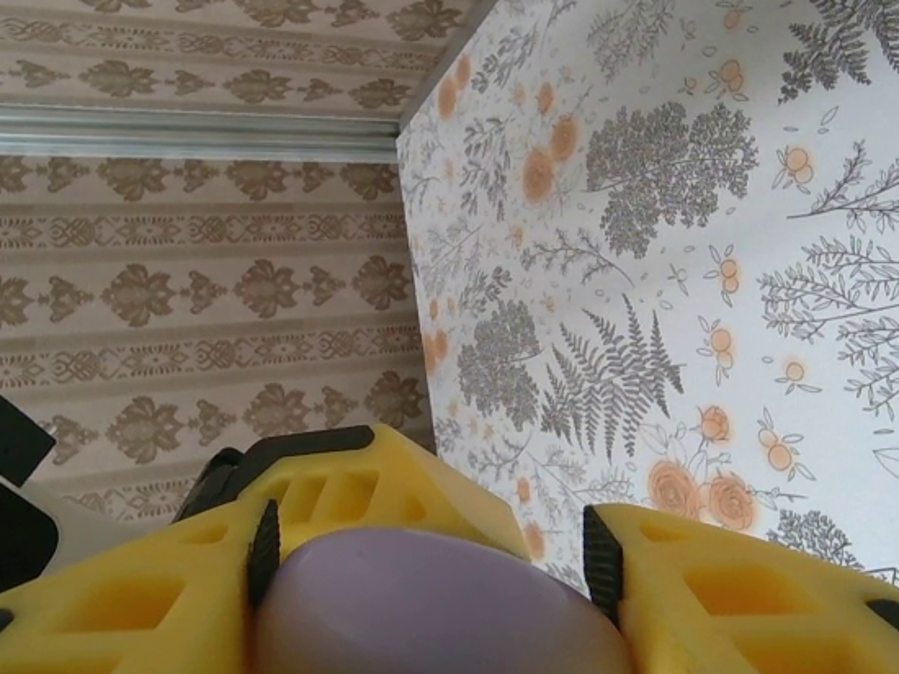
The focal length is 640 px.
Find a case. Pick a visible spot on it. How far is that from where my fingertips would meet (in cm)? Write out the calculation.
Where the fingertips would meet: at (437, 530), depth ≈ 9.3 cm
Case: at (442, 615), depth ≈ 6.8 cm
Forward = object depth - fingertip depth = 6.8 - 9.3 = -2.5 cm
Right of the fingertips ≈ 0.0 cm
Down from the fingertips ≈ 0.0 cm
Distance = sqrt(forward^2 + right^2 + down^2) = sqrt((-2.5)^2 + 0.0^2 + 0.0^2) = 2.5 cm
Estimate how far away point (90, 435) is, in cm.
63.4
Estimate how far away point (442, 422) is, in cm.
66.8
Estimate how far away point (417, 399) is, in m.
0.767
